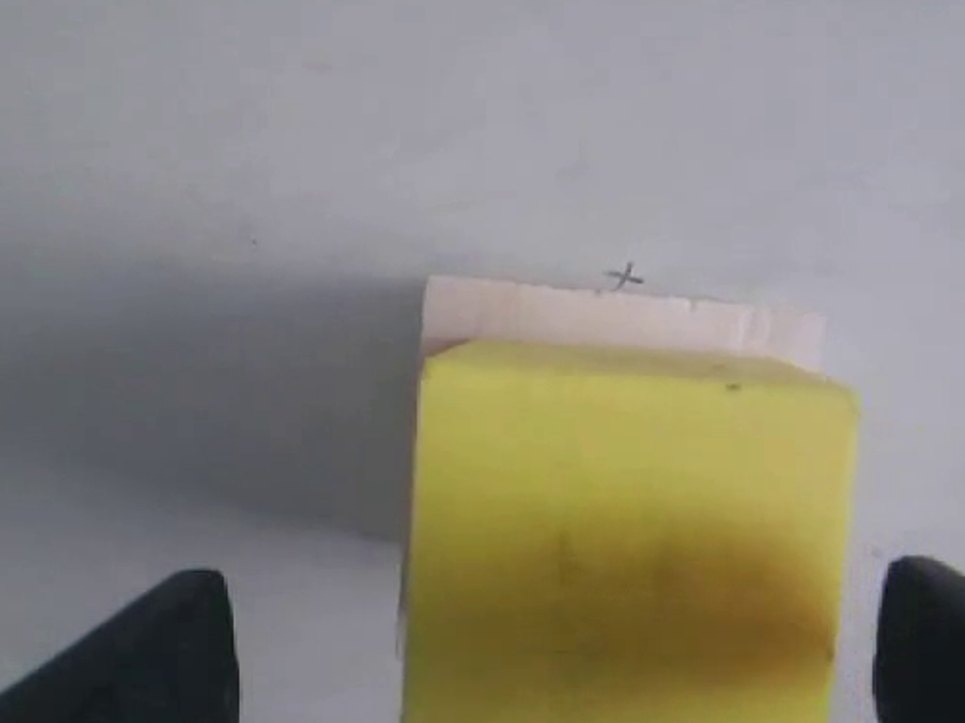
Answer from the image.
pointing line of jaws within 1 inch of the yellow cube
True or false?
True
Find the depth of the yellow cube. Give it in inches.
5.1 inches
